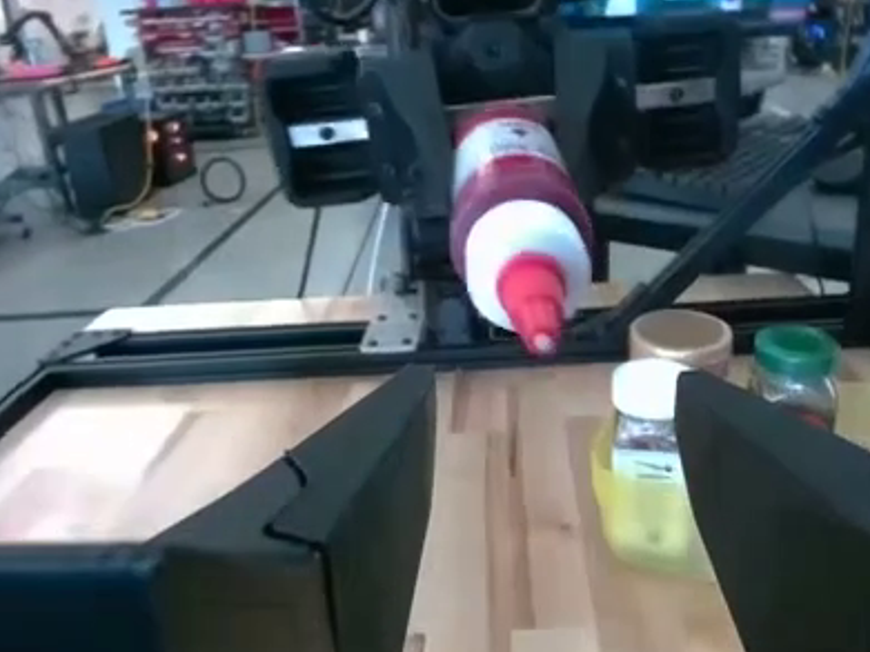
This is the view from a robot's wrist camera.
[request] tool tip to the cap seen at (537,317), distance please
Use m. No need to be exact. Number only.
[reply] 0.04
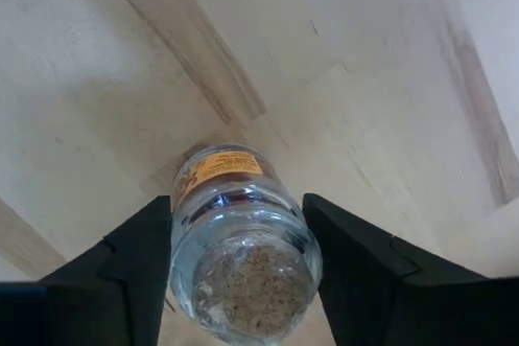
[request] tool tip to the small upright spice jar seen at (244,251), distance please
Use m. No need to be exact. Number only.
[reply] 0.03
